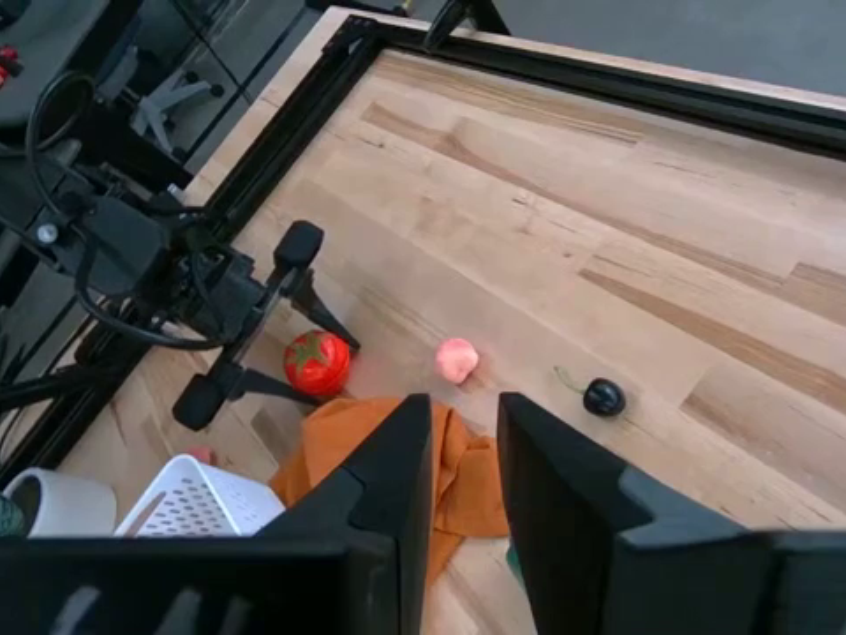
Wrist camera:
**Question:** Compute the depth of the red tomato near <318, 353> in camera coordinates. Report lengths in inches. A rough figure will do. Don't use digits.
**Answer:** Eighteen inches

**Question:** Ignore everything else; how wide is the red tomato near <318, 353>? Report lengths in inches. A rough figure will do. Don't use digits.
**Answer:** Two inches

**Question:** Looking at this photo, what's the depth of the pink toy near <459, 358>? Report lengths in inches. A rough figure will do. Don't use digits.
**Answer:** Sixteen inches

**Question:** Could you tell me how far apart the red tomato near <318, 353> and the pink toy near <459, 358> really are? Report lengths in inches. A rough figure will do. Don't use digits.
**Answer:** Five inches

